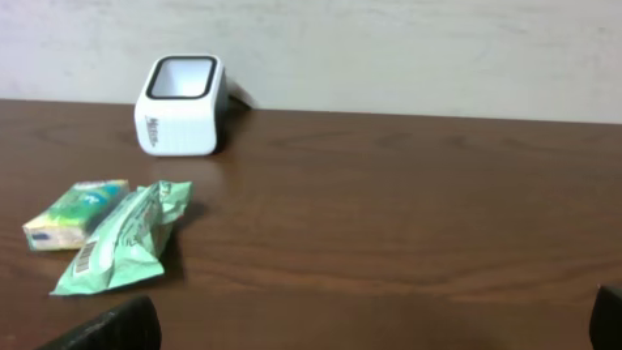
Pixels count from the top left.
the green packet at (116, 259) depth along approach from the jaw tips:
174 millimetres
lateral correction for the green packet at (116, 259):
left
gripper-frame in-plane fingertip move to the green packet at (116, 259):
178 millimetres to the left, 105 millimetres down
